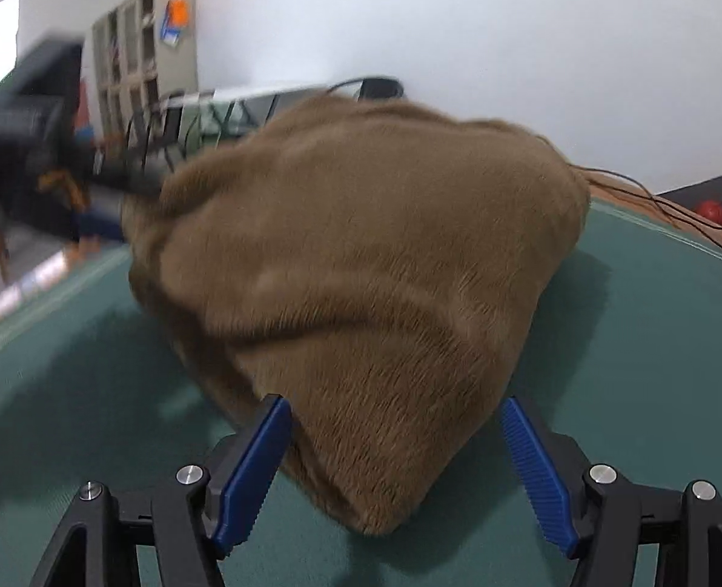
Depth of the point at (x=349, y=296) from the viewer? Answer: 12.6 cm.
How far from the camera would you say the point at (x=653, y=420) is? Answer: 15.5 cm.
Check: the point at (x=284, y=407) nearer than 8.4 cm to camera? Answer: No.
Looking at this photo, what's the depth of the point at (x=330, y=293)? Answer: 12.8 cm.
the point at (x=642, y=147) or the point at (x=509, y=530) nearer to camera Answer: The point at (x=509, y=530).
